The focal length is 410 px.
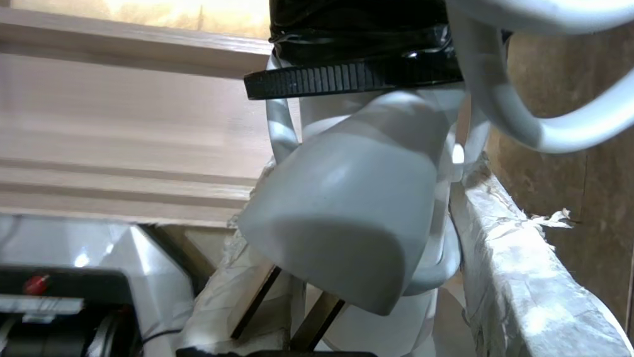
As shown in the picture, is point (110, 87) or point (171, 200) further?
point (110, 87)

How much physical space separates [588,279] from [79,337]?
2.487 ft

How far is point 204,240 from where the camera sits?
75.1 cm

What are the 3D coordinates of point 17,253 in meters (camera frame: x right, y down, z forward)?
(-0.434, 0.109, 0.616)

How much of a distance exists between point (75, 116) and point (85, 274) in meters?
0.233

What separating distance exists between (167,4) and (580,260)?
87.2 centimetres

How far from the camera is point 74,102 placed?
601mm

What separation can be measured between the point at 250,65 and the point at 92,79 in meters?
0.230

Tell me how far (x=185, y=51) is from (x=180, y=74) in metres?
0.085

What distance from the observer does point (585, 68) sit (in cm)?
49.3

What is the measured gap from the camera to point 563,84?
1.754ft

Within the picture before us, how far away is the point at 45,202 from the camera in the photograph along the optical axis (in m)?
0.419

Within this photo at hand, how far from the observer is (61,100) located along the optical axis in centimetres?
60.0

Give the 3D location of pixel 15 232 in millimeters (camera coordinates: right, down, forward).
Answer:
(-435, 78, 613)

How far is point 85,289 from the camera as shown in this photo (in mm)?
630

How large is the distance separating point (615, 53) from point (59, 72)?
2.384 ft

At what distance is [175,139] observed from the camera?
2.006ft

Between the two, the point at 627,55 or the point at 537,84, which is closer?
the point at 627,55

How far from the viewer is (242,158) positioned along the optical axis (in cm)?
61.9

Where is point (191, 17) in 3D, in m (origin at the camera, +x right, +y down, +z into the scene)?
(-0.260, -0.334, 0.865)
